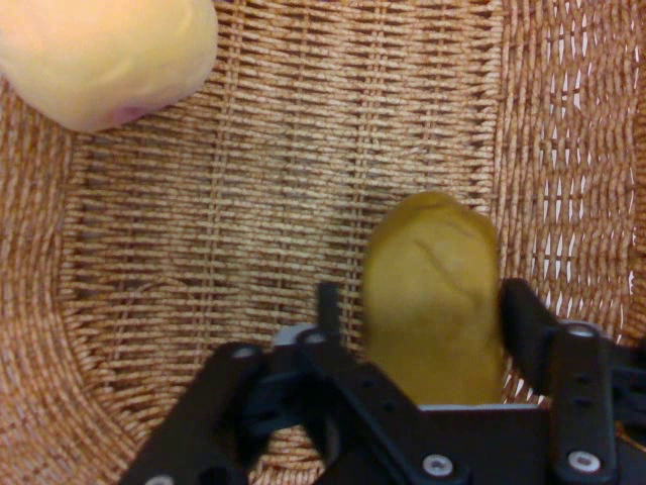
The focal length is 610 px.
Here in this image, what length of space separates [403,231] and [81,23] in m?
0.114

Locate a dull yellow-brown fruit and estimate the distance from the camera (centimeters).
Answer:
[428,248], 18.4 centimeters

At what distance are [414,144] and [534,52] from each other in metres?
0.061

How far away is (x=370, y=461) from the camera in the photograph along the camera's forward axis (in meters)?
0.104

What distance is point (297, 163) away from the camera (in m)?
0.252

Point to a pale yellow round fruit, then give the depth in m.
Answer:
(101, 56), 0.189 m

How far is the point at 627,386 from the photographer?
13.6 centimetres

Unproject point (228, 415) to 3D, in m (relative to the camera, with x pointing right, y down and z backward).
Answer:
(-0.019, 0.035, -0.122)

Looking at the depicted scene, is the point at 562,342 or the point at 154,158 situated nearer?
the point at 562,342

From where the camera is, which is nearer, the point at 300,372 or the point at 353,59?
the point at 300,372

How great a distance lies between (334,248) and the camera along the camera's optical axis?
9.74 inches

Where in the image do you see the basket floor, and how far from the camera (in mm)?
[231,202], 246 mm

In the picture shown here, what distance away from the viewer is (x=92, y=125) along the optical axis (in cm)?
21.4

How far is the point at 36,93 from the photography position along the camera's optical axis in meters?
0.196

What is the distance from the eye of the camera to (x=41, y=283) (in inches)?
9.34

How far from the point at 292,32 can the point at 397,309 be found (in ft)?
0.444

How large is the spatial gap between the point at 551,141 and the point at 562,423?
0.161m

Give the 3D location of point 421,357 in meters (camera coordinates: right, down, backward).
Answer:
(0.029, 0.035, -0.183)

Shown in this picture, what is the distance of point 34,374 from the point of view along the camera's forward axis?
0.231m

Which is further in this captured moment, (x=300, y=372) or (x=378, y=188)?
(x=378, y=188)
